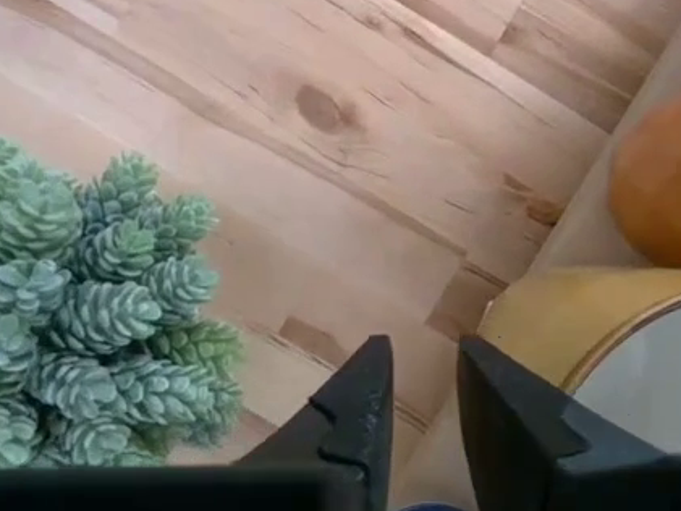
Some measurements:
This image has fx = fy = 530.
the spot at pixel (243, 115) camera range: 0.272 m
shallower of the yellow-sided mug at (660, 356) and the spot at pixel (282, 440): the spot at pixel (282, 440)
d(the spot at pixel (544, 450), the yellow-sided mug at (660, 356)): 0.060 m
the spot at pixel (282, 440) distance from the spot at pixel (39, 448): 0.134 m
